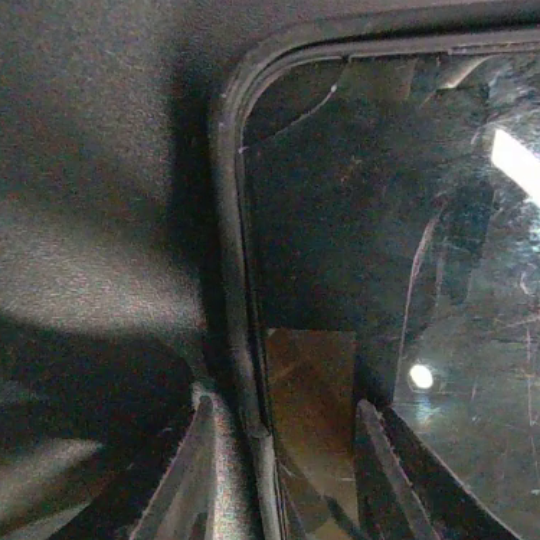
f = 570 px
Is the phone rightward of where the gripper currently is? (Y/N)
Y
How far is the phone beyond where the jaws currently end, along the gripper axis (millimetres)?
19 mm
